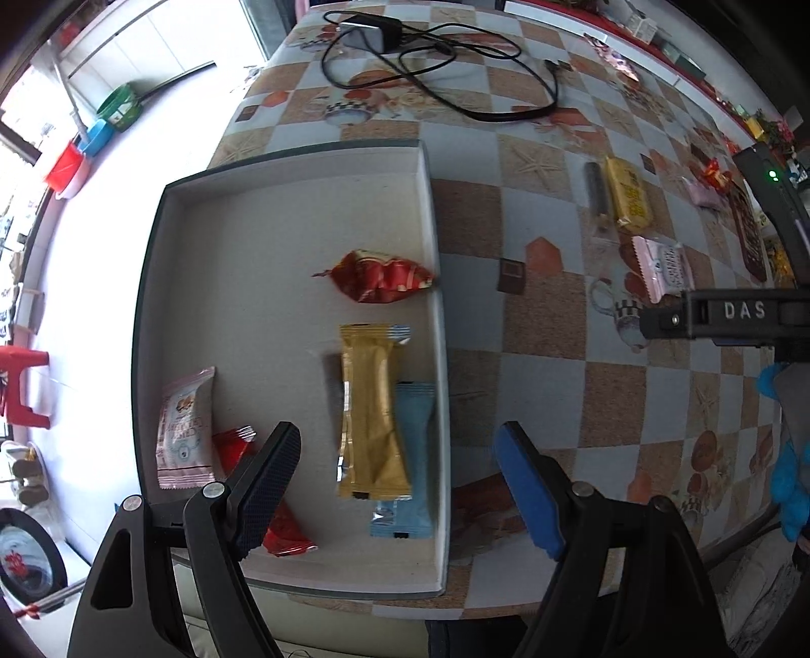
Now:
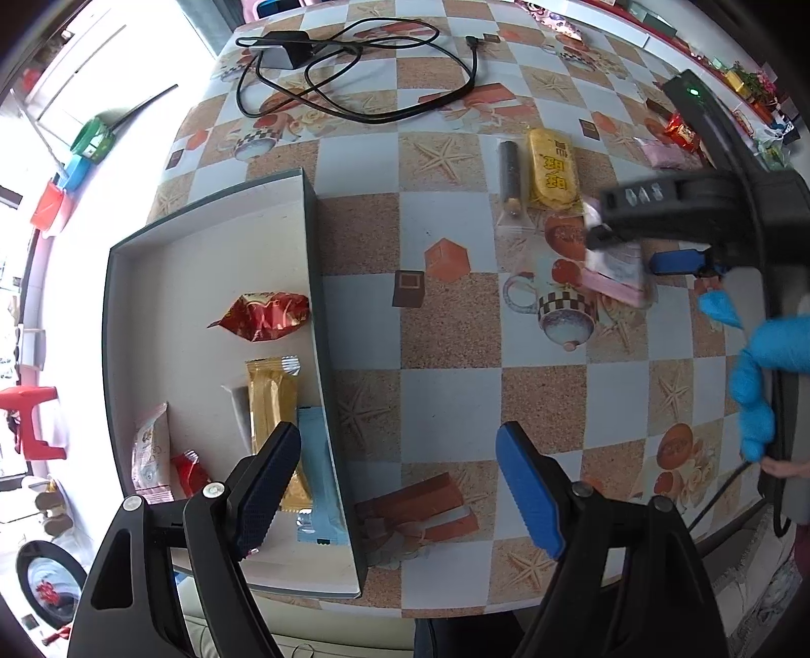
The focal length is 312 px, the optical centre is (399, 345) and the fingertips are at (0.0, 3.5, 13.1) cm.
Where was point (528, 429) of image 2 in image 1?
[603, 421]
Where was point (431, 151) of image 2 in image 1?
[527, 157]
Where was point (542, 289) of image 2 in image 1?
[617, 296]
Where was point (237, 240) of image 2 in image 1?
[329, 199]
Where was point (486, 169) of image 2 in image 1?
[571, 183]
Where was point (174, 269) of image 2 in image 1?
[242, 220]
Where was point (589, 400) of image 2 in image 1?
[647, 399]
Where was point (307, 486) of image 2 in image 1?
[408, 469]
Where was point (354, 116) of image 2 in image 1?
[453, 108]
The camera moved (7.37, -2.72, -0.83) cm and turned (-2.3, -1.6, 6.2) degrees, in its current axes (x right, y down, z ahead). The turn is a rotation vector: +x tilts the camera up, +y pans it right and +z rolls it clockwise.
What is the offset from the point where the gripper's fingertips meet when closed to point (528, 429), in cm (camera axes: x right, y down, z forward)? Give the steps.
In image 1: (603, 421)
Lens distortion: too large to triangulate
Depth by eye ≈ 20.2 cm
Right of the camera ≈ 9.2 cm
Down from the camera ≈ 5.9 cm
Offset = (right, down, depth) − fingertips = (9.2, 5.9, 20.2) − (0.0, 3.5, 13.1) = (9.2, 2.4, 7.1) cm
Between the fingers? no
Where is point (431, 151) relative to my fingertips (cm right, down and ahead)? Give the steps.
In image 1: (527, 157)
Lens distortion: too large to triangulate
Depth by eye ≈ 22.2 cm
Right of the camera ≈ 2.7 cm
Down from the camera ≈ -16.2 cm
Offset = (right, down, depth) − fingertips = (2.7, -16.2, 22.2) − (0.0, 3.5, 13.1) = (2.7, -19.7, 9.1) cm
Between the fingers? no
